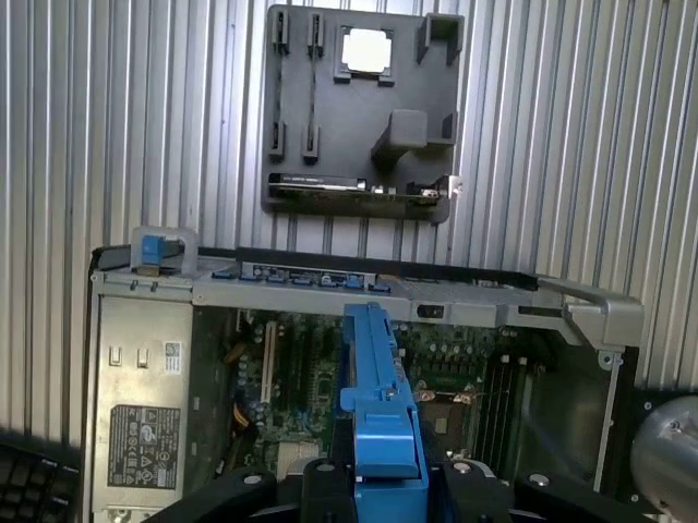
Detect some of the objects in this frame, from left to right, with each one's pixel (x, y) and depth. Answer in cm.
1. black keyboard: [38, 488]; 45.6 cm
2. black plastic tray: [337, 140]; 45.5 cm
3. silver metal cylinder: [664, 449]; 49.1 cm

